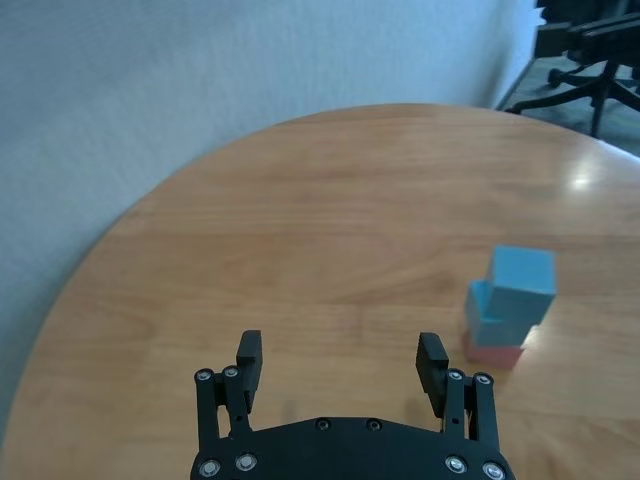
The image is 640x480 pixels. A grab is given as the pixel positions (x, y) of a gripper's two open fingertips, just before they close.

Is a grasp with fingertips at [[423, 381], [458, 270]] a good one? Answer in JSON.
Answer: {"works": false, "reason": "slips"}

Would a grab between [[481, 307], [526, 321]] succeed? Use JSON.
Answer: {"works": false, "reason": "too_narrow"}

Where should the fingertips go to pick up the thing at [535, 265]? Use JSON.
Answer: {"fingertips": [[452, 281], [564, 324]]}

